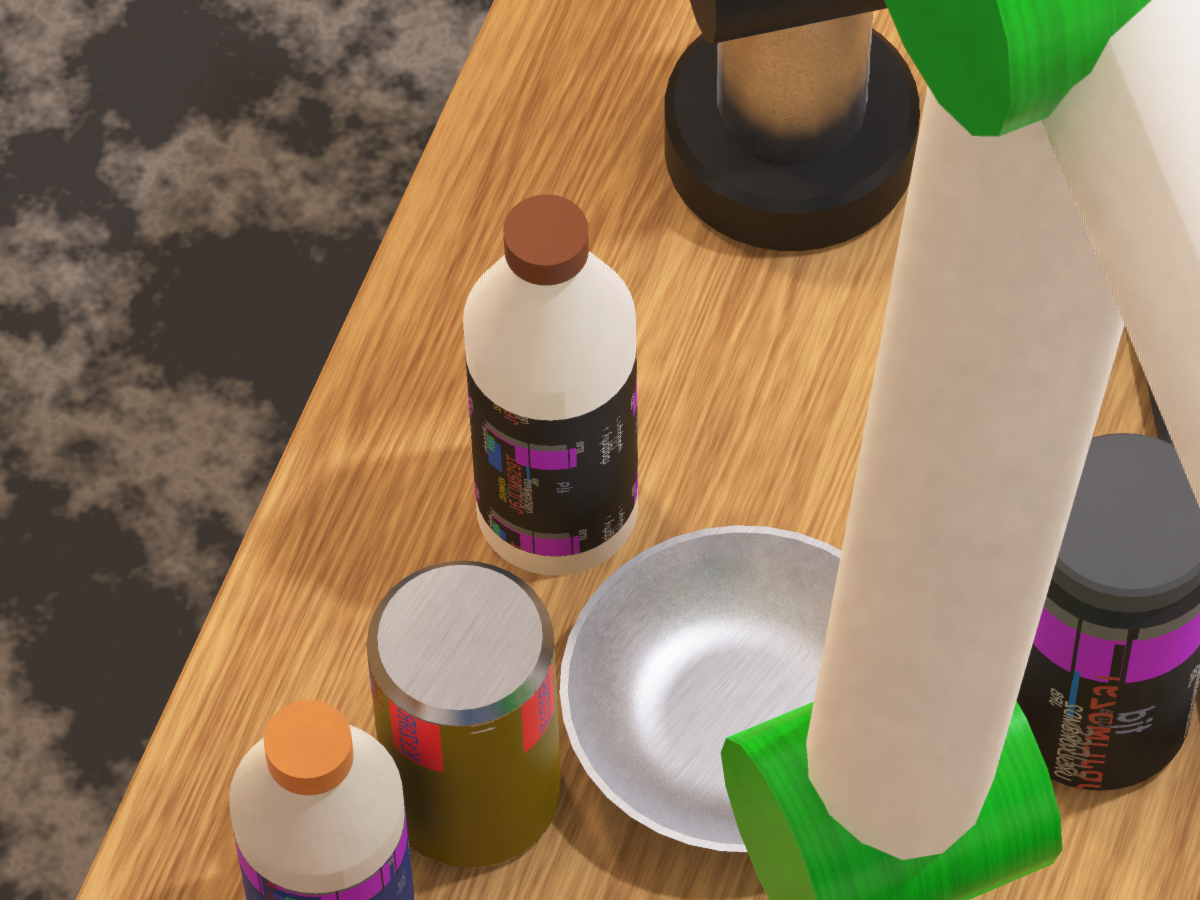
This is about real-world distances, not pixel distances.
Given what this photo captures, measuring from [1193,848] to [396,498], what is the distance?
33.5 centimetres

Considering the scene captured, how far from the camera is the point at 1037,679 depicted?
1.67 m

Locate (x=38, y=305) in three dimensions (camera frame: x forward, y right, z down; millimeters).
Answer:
(2788, -339, -87)

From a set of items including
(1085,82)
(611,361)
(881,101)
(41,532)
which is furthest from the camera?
(41,532)

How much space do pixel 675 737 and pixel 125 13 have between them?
4.176 ft

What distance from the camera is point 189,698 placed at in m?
1.75

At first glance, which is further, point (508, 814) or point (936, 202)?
point (508, 814)

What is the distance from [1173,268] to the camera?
39.11 inches

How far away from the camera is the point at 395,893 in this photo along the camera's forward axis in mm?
1642

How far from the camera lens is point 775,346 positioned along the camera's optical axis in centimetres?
182.3

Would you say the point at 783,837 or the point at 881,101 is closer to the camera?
the point at 783,837

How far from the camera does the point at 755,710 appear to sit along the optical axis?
1736mm

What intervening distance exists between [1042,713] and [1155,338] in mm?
690

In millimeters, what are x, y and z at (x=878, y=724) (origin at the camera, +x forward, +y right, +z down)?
(1382, 83, 82)

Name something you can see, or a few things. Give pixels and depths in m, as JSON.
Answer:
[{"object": "bottle", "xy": [320, 812], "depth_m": 1.585}, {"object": "can", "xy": [468, 710], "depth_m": 1.604}]

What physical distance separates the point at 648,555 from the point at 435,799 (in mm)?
142

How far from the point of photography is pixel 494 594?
1628 mm

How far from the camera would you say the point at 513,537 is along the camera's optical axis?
1754 mm
